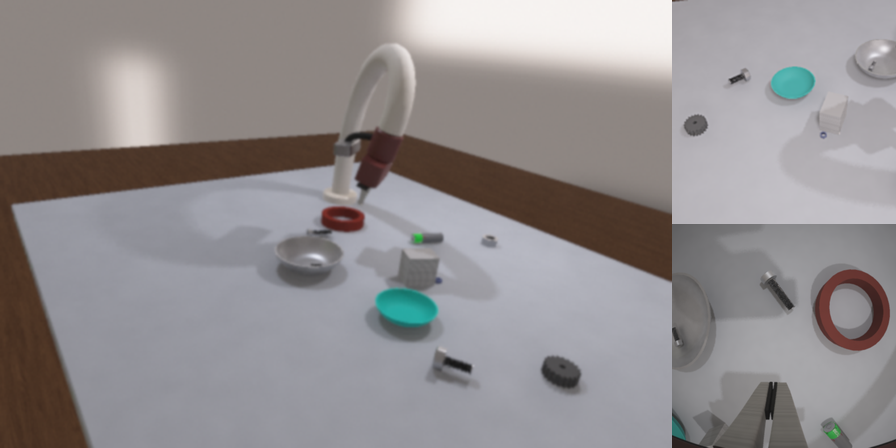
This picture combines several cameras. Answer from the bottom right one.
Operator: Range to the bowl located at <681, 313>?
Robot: 7.1 inches
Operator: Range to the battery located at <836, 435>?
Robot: 6.9 inches
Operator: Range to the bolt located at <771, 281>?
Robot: 6.6 inches
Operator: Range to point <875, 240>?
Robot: 6.9 inches
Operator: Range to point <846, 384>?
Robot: 7.5 inches
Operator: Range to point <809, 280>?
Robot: 7.1 inches
